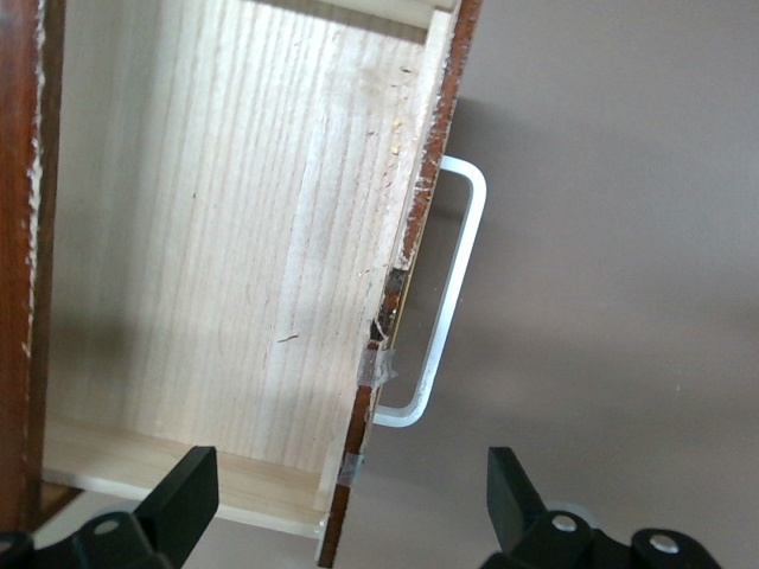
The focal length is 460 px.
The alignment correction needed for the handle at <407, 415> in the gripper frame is 2.5 cm to the right and 2.6 cm down.
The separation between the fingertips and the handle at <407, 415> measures 12.5 cm.
